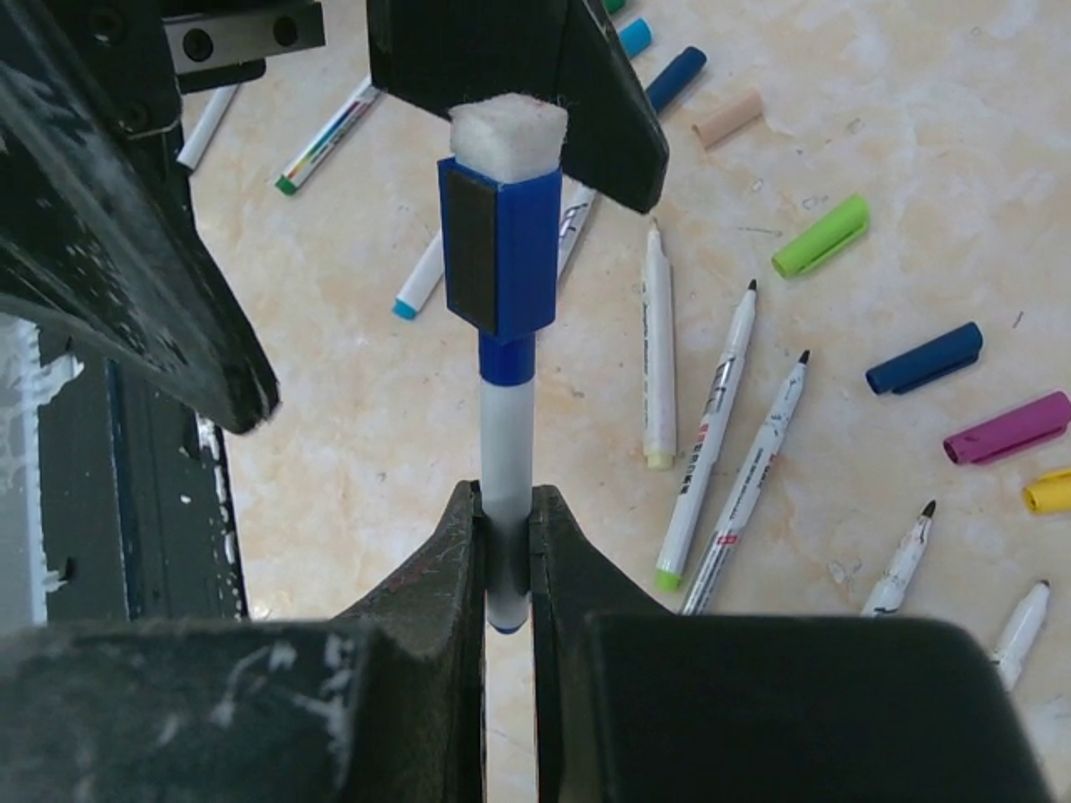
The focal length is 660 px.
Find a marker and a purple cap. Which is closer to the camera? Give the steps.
Marker: pixel (730, 367), depth ≈ 26.9 cm
Purple cap: pixel (1043, 419), depth ≈ 23.3 cm
Compare the depths: 23.3 < 26.9
Answer: purple cap
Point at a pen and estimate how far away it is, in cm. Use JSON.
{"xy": [887, 598], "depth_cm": 23.6}
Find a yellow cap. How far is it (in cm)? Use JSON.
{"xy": [1046, 494], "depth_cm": 22.8}
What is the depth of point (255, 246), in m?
0.365
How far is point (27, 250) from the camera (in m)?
0.080
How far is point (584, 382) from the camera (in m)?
0.294
